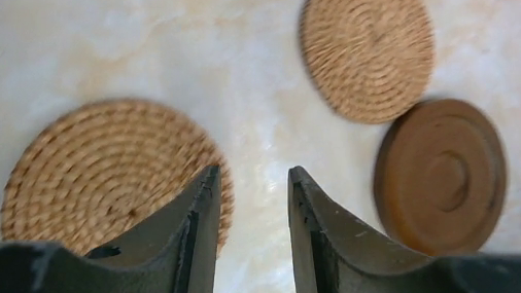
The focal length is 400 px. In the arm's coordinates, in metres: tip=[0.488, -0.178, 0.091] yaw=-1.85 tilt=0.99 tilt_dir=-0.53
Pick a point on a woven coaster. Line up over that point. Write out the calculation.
Woven coaster: pixel (113, 160)
Where the gripper would land: (211, 170)
Gap right in the image ≈ -0.048 m
Gap up in the image ≈ 0.006 m
Image right, in the arm's axes = (cos(yaw), sin(yaw)) = (cos(-1.85), sin(-1.85)) = (-0.276, -0.961)
Image up, in the arm's axes = (-sin(yaw), cos(yaw)) = (0.961, -0.276)
Move = gap right · image right + gap up · image up = -0.048 · (-0.276, -0.961) + 0.006 · (0.961, -0.276) = (0.019, 0.044) m
New position = tip + move = (0.488, -0.178) + (0.019, 0.044) = (0.507, -0.134) m
Length of the move = √(0.019² + 0.044²) = 0.048 m
Lined up before moving (within 0.02 m)? 0.048 ≥ 0.02, so no
